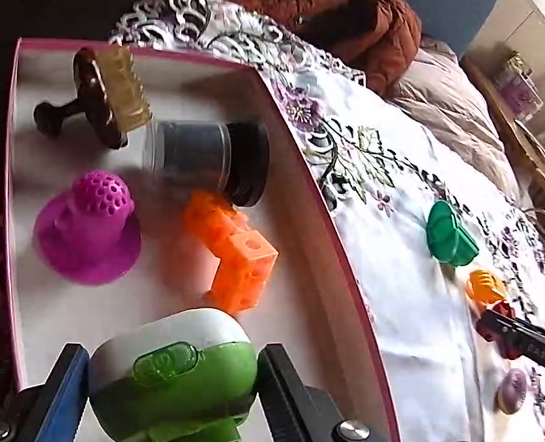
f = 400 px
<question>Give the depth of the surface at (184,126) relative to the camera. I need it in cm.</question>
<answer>21.5 cm</answer>
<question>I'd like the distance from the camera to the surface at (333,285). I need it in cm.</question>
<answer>25.3 cm</answer>
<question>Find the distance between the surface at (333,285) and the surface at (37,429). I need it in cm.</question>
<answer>20.8 cm</answer>
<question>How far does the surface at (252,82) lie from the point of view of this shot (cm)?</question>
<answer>31.5 cm</answer>
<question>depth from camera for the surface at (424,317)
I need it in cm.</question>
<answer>32.8 cm</answer>
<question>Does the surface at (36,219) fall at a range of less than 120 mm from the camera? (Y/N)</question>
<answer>N</answer>
